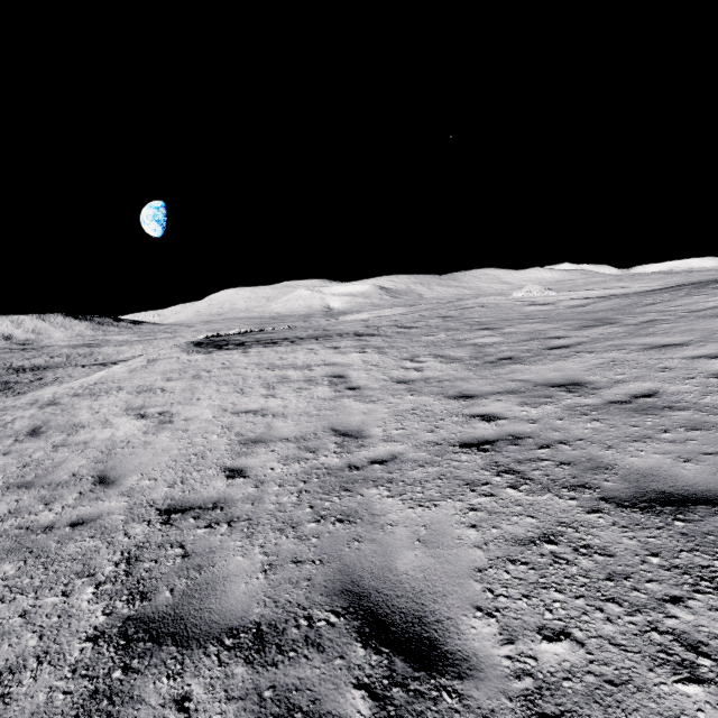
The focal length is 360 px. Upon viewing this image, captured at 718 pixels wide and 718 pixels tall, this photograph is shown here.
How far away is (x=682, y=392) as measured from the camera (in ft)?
17.3

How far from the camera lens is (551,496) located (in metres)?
3.42

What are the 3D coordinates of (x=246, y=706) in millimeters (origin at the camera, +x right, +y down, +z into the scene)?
(-641, 1974, 2041)

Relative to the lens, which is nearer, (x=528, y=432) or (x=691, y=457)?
(x=691, y=457)

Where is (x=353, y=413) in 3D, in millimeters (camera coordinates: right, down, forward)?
(-104, 1120, 7387)

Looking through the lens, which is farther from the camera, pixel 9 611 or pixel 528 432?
pixel 528 432

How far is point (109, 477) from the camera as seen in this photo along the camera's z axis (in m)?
6.18

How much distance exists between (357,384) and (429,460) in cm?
479

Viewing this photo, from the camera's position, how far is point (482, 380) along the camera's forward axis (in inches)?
315

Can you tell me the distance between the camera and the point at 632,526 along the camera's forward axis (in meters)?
2.80

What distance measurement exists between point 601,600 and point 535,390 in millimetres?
4902

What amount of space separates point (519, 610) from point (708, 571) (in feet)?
3.95

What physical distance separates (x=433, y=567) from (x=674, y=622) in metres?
1.46

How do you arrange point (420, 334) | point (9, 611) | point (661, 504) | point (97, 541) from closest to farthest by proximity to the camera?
1. point (661, 504)
2. point (9, 611)
3. point (97, 541)
4. point (420, 334)

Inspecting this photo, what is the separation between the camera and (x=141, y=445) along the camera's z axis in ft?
24.6

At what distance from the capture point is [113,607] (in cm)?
304

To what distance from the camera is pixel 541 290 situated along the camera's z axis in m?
24.6

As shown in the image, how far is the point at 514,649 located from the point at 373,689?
2.76ft

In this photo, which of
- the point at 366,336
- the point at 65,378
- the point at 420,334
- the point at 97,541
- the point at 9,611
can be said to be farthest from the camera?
the point at 65,378

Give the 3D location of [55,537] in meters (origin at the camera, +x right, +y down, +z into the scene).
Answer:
(-3.79, 2.24, 4.48)

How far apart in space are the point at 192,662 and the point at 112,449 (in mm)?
6612

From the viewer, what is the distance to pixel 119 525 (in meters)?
4.54

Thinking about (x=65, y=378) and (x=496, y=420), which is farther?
(x=65, y=378)
